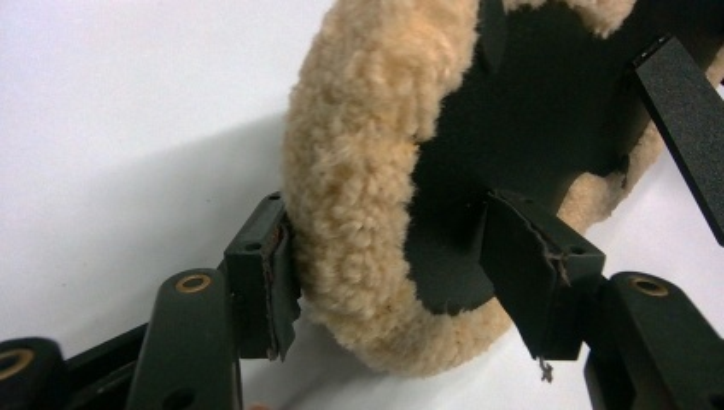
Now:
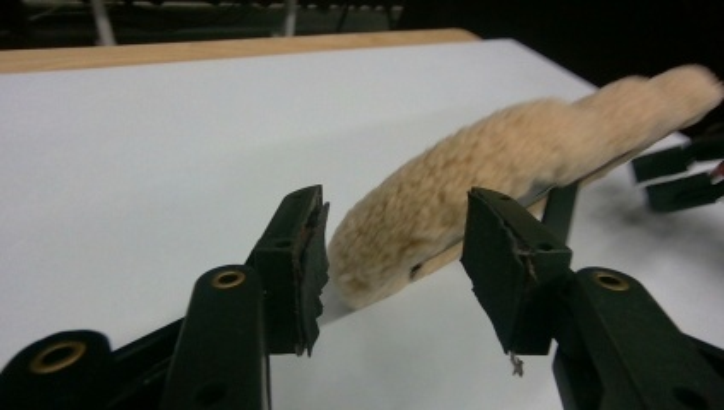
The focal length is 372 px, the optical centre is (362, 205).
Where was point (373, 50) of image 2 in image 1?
out of view
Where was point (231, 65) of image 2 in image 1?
out of view
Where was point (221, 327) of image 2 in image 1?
on the gripper
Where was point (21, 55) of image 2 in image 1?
out of view
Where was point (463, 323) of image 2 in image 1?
hidden
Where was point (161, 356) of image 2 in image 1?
on the gripper
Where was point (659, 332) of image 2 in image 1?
on the gripper
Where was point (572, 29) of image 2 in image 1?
out of view
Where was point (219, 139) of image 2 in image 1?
out of view
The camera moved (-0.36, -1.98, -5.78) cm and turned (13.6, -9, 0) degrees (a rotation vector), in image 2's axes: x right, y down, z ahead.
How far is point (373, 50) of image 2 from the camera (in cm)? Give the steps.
Same point in image 1: out of view, so can't triangulate
Estimated depth ≈ 47.1 cm
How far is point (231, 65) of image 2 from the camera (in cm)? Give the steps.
Same point in image 1: out of view, so can't triangulate
Estimated depth ≈ 35.9 cm
